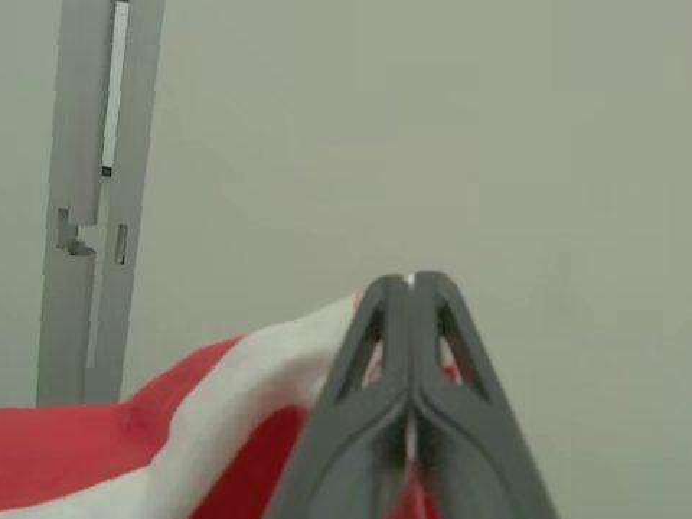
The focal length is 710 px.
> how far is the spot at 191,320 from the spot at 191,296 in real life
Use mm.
~21 mm
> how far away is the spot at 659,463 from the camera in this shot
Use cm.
~56.4 cm
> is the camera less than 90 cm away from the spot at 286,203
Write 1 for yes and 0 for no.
1
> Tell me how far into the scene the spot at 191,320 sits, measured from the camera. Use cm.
~61.2 cm
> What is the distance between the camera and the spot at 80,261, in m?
~0.621 m
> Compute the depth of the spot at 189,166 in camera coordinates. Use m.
~0.582 m
